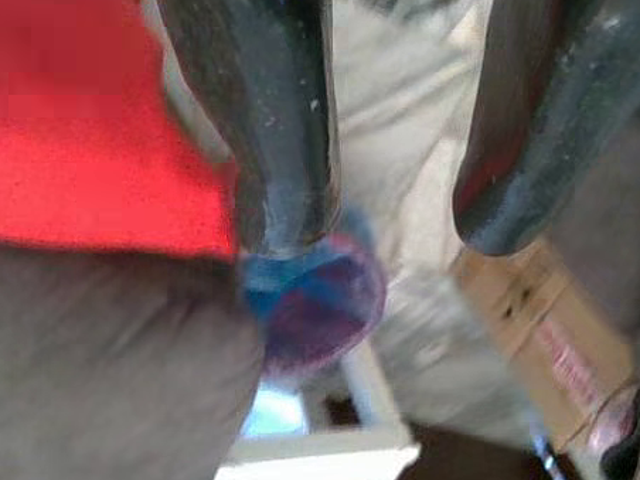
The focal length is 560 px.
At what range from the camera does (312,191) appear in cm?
7.7

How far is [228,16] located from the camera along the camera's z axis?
5.3 centimetres

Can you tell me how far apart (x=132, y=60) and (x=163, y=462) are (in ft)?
0.810

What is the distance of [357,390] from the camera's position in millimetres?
1013

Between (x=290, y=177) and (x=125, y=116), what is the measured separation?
25.7cm

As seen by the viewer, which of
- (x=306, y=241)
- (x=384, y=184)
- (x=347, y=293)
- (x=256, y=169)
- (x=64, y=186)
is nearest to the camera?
(x=256, y=169)

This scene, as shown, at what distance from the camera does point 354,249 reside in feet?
2.337

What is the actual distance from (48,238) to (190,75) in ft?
0.908

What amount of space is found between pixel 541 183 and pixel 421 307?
1.188 meters

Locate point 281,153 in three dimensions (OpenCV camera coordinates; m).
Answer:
(-0.005, -0.010, 0.068)

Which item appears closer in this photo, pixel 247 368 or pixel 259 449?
pixel 247 368

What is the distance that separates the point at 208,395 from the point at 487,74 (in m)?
0.301

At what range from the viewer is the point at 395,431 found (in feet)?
3.080

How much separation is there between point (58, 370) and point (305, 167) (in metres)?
0.285

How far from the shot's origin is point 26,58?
0.927 ft

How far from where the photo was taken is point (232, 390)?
1.175 ft

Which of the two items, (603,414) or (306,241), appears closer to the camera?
(306,241)

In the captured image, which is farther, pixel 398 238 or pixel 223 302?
pixel 398 238

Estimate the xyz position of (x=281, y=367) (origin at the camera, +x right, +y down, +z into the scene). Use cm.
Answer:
(-5.7, 18.8, 83.1)

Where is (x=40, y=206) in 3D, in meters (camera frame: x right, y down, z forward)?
(-0.139, -0.017, 0.285)

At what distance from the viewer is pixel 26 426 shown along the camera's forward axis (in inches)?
12.40

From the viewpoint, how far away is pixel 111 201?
11.79 inches

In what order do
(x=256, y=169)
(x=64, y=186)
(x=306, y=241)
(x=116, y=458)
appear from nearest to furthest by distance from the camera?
(x=256, y=169) → (x=306, y=241) → (x=64, y=186) → (x=116, y=458)
